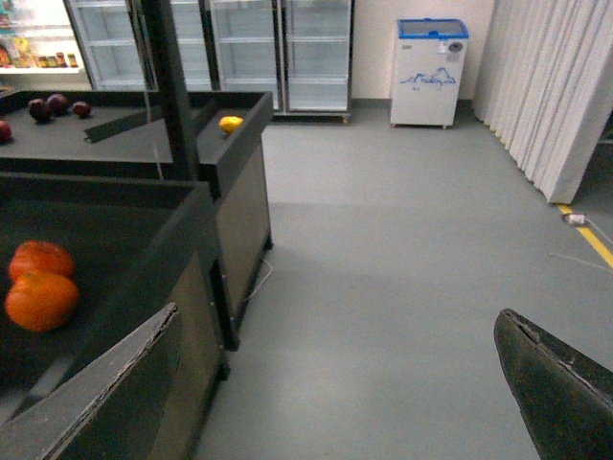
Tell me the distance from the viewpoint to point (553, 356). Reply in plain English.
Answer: From the lens, point (553, 356) is about 7.9 centimeters away.
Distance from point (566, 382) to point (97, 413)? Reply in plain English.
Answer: Going straight from point (97, 413) to point (566, 382) covers 8.9 centimeters.
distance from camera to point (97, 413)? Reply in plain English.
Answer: Seen from the camera, point (97, 413) lies at a depth of 6.6 centimeters.
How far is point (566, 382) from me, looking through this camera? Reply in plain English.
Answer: Along the camera's viewing axis, point (566, 382) is 7.6 centimeters out.
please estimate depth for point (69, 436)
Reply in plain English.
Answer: The camera is separated from point (69, 436) by 6.0 centimeters.
